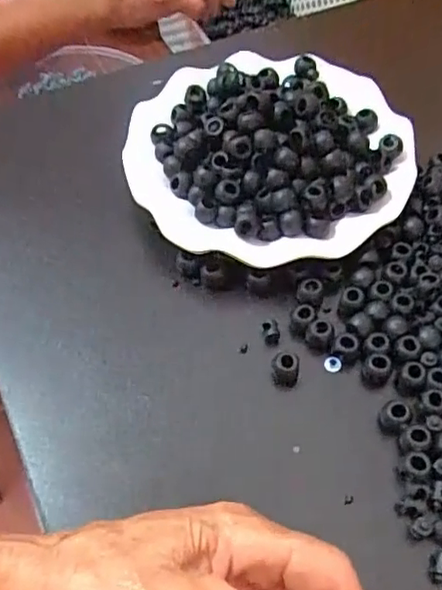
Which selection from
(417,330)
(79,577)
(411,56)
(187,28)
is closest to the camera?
(79,577)

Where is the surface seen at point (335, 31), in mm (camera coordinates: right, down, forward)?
(103, -235, 543)

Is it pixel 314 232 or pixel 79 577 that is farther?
pixel 314 232

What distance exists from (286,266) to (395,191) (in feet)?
0.287

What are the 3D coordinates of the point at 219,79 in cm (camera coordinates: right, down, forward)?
(-0.1, -14.7, 41.6)

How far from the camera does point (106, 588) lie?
0.200m

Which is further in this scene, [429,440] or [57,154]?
[57,154]

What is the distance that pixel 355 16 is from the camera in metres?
0.532

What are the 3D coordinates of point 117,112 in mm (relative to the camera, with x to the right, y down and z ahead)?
(-66, -116, 389)

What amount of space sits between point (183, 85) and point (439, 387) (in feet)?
0.854

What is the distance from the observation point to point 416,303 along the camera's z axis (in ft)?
1.096

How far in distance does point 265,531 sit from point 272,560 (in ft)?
0.036

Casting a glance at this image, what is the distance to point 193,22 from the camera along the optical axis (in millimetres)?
738

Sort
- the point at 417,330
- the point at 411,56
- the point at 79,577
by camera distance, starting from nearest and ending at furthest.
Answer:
the point at 79,577
the point at 417,330
the point at 411,56

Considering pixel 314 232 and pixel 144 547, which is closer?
pixel 144 547

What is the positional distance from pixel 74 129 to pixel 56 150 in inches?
0.73

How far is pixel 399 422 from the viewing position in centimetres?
29.6

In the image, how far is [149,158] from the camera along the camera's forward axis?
395 mm

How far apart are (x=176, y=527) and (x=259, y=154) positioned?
225 millimetres

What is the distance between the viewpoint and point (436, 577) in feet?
0.856

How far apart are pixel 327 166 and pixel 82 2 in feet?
1.334

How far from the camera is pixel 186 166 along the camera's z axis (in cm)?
37.9

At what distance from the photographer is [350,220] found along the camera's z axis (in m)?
0.357
